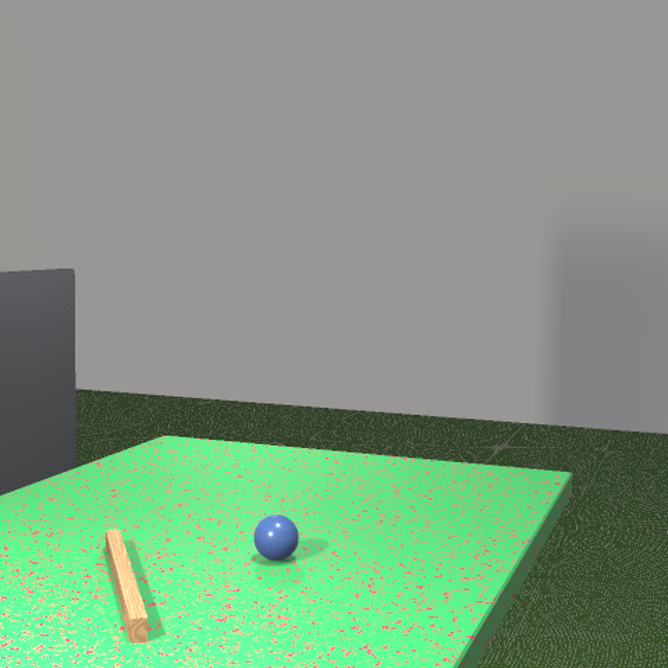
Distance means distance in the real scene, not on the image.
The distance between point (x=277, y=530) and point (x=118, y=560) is 0.138 metres.
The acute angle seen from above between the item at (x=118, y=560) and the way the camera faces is 16°.
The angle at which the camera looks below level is 6°.
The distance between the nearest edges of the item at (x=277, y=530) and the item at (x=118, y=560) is 0.112 metres.
